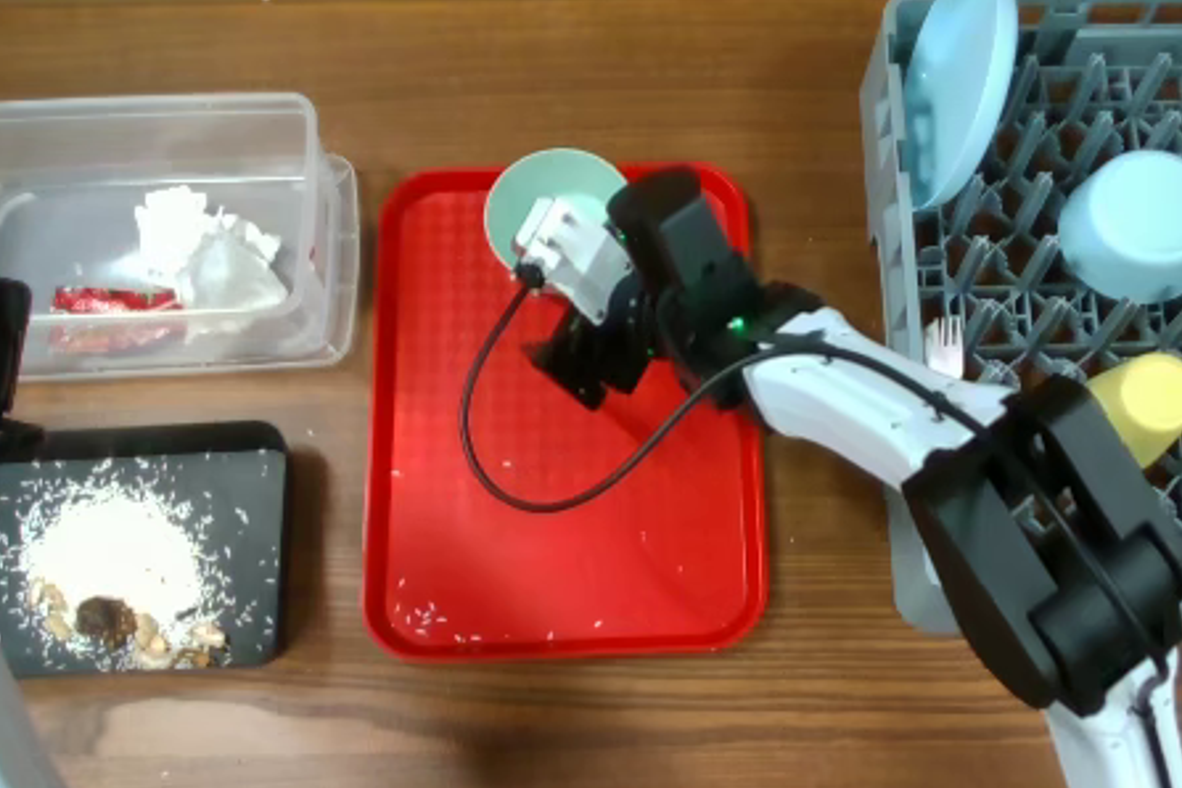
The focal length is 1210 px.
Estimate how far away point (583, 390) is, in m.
0.853
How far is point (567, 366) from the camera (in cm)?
84.1
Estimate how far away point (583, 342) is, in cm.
82.2
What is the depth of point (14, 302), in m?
0.618
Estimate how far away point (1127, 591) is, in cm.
52.8
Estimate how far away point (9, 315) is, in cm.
61.7
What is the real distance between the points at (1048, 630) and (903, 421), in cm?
11.7
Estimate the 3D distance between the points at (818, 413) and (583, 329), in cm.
23.8
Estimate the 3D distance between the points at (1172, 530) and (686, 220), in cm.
32.8
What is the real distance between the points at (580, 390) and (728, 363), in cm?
19.0
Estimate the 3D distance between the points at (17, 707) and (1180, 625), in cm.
47.8
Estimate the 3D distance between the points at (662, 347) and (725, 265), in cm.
9.1
